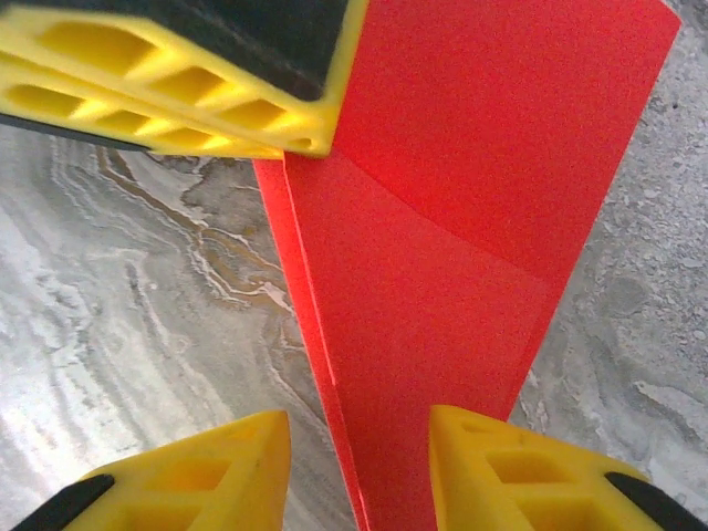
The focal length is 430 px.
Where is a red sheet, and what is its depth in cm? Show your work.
Pixel: (428, 240)
Endpoints: (274, 162), (563, 288)
Span in pixels = sqrt((563 - 274)**2 + (288 - 162)**2) = 315 px
True span ~ 8.6 cm
Depth = focal length * true span / span in pixels = 430 * 8.6 / 315 = 11.7 cm
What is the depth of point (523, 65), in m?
0.124
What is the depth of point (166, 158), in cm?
12.0
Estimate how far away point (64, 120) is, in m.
0.067
